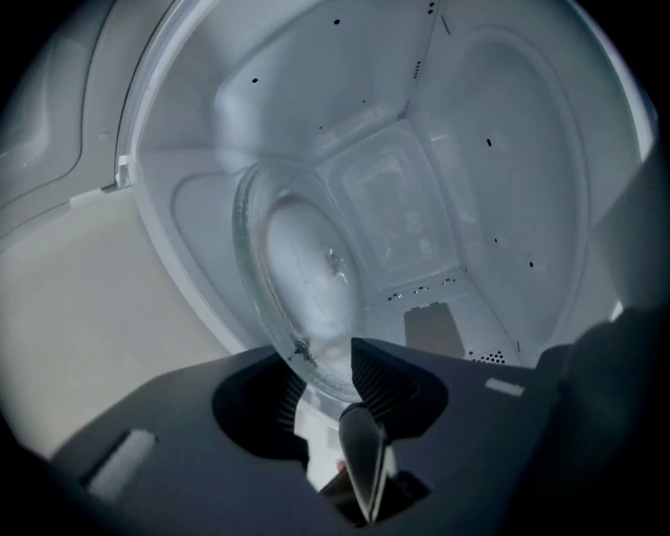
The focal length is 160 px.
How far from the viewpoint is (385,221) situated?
268mm

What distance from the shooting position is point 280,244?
0.126 metres

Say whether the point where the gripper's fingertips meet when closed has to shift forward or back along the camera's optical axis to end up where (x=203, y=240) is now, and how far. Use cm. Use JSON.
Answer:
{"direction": "back", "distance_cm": 4.0}

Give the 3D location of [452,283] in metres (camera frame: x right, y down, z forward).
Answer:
(0.206, 0.030, 0.233)

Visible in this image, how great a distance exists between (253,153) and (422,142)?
0.227m

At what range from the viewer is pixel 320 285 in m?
0.157

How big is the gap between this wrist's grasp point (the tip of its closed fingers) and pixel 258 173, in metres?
0.151

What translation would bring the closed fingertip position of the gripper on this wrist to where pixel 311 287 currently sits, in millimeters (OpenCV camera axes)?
(-28, -34, 33)

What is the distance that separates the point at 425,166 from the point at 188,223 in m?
0.294

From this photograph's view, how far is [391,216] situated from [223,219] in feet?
0.828

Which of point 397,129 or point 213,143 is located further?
point 397,129

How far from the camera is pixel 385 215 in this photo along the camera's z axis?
263mm

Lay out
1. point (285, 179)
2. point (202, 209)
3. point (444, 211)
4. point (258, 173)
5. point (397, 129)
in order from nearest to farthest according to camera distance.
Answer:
point (202, 209)
point (258, 173)
point (285, 179)
point (397, 129)
point (444, 211)

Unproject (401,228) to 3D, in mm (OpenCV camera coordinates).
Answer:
(123, -67, 266)

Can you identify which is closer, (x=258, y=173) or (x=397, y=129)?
(x=258, y=173)

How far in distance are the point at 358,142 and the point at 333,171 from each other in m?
0.062

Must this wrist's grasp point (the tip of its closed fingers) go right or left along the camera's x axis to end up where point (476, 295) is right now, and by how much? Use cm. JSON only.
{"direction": "right", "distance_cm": 20.7}

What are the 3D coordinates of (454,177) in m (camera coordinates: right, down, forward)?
(0.164, -0.119, 0.165)

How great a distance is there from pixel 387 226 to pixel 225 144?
0.257 metres

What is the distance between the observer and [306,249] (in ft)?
0.514

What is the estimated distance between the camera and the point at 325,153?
21.7cm

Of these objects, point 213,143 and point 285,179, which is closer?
point 213,143

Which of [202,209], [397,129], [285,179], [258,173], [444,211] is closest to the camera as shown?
[202,209]

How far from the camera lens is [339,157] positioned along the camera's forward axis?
0.755 feet

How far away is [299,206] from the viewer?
0.555ft

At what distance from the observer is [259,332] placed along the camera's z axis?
0.089m

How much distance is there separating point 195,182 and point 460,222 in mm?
311
